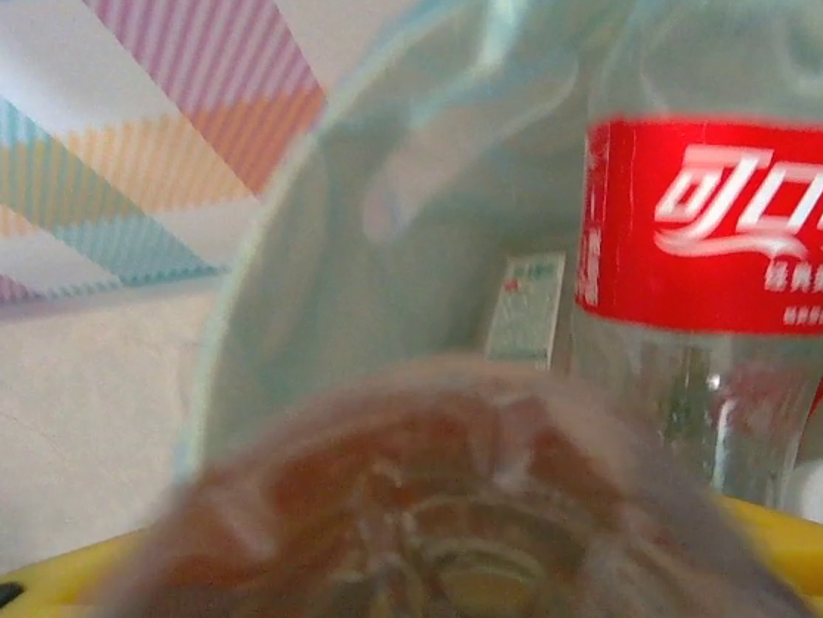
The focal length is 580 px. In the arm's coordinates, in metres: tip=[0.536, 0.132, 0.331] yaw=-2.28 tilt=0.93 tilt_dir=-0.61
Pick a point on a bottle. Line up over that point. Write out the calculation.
Bottle: at (730, 321)
Spot straight below the gripper: (546, 572)
Gap right in the picture ~ 0.052 m
Gap up in the picture ~ 0.041 m
Picture right, in the arm's axes = (cos(yaw), sin(yaw)) = (cos(-2.28), sin(-2.28)) = (-0.651, -0.759)
Picture up, in the arm's axes = (-sin(yaw), cos(yaw)) = (0.759, -0.651)
Move = gap right * picture right + gap up * picture up = 0.052 * (-0.651, -0.759) + 0.041 * (0.759, -0.651) = (-0.003, -0.066) m
Target = tip + move = (0.536, 0.132) + (-0.003, -0.066) = (0.533, 0.066) m
Length of the move = sqrt((-0.003)**2 + (-0.066)**2) = 0.066 m
Lined up to begin with (within 0.02 m)? 0.066 >= 0.02, so no
